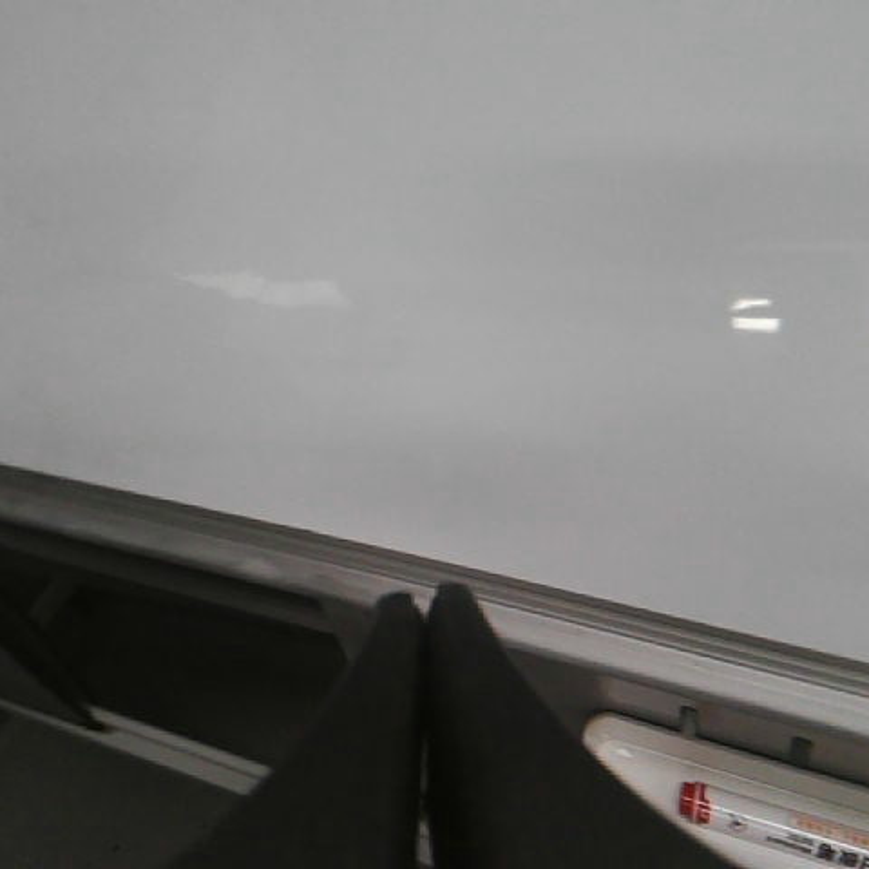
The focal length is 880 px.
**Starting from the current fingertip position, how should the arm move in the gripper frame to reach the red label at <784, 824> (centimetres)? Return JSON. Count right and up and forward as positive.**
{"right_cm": 13.8, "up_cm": -19.5, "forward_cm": 16.4}

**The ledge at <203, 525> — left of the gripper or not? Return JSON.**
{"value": true}

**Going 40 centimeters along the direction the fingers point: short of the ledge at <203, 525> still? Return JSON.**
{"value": false}

